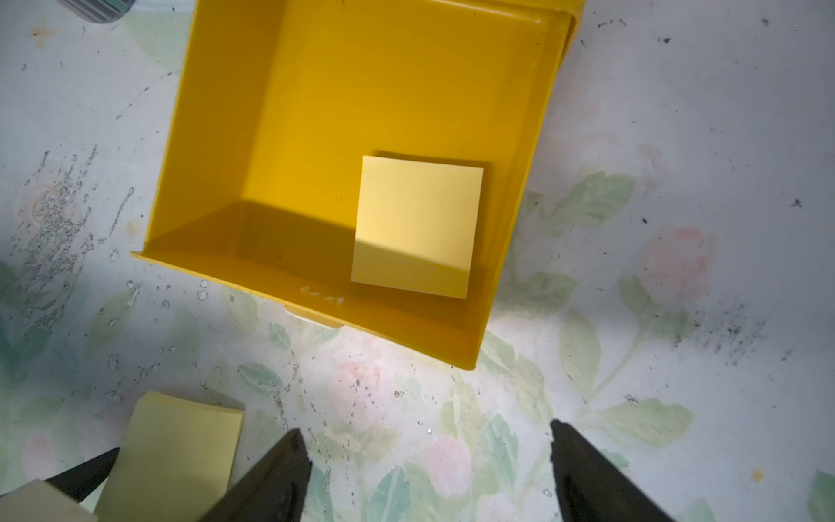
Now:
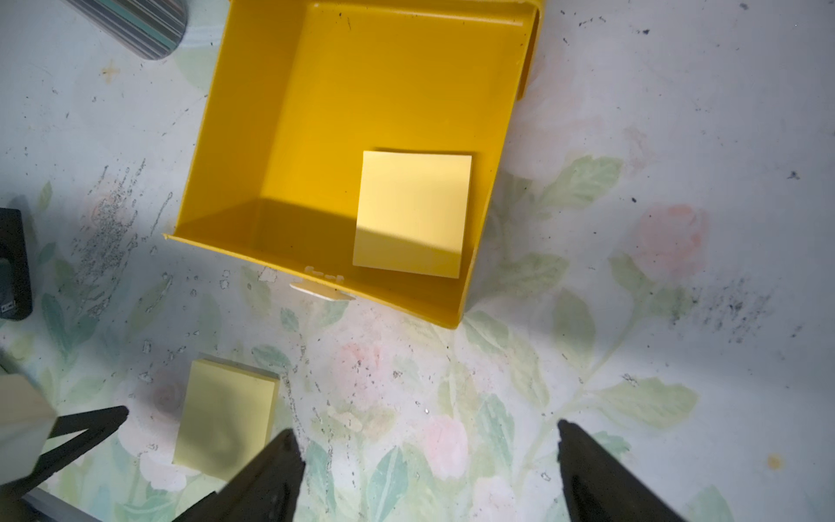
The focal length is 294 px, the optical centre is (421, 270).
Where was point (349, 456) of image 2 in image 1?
[349, 477]
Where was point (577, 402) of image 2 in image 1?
[580, 421]
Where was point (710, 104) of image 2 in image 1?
[724, 125]
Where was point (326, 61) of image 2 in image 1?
[316, 44]
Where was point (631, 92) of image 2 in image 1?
[648, 106]
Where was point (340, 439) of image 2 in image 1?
[338, 460]
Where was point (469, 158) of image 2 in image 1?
[480, 170]
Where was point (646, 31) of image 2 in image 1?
[667, 40]
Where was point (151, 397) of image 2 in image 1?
[122, 417]
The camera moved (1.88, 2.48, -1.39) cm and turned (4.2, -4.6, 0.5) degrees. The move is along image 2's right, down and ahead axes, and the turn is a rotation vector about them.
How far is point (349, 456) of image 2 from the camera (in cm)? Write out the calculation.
In image 1: (349, 477)
Lens distortion: small, but non-square pixels can throw off triangulation
Depth by eye ≈ 21.4 cm
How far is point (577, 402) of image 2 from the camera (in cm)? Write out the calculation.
In image 1: (580, 421)
Lens distortion: small, but non-square pixels can throw off triangulation
Depth by eye ≈ 18.8 cm
